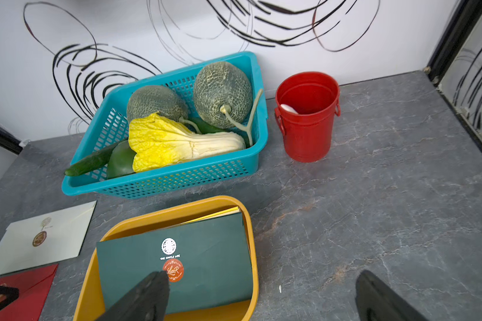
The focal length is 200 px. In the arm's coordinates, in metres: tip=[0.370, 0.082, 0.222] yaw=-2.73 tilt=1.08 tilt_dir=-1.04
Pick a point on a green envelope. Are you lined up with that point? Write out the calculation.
Green envelope: at (201, 250)
Going straight down, the gripper lands at: (297, 302)
Gap right in the picture: about -0.121 m
Gap up in the picture: about 0.055 m
Picture right, in the arm's axes = (cos(yaw), sin(yaw)) = (cos(-2.73), sin(-2.73)) = (-0.916, -0.400)
Picture up, in the arm's axes = (-sin(yaw), cos(yaw)) = (0.400, -0.916)
Move = gap right * picture right + gap up * picture up = -0.121 * (-0.916, -0.400) + 0.055 * (0.400, -0.916) = (0.133, -0.002) m
Goal = tip + move = (0.370, 0.082) + (0.133, -0.002) = (0.503, 0.080) m
Distance to move = sqrt(0.133^2 + (-0.002)^2) = 0.133 m
Lined up (within 0.02 m)? 0.133 >= 0.02, so no
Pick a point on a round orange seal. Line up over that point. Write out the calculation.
Round orange seal: at (174, 268)
Going straight down, the gripper lands at: (297, 302)
Gap right in the picture: about -0.163 m
Gap up in the picture: about 0.036 m
Picture right, in the arm's axes = (cos(yaw), sin(yaw)) = (cos(-2.73), sin(-2.73)) = (-0.916, -0.400)
Picture up, in the arm's axes = (-sin(yaw), cos(yaw)) = (0.400, -0.916)
Move = gap right * picture right + gap up * picture up = -0.163 * (-0.916, -0.400) + 0.036 * (0.400, -0.916) = (0.164, 0.032) m
Goal = tip + move = (0.370, 0.082) + (0.164, 0.032) = (0.534, 0.114) m
Distance to move = sqrt(0.164^2 + 0.032^2) = 0.167 m
Lined up before moving (within 0.02 m)? 0.167 >= 0.02, so no
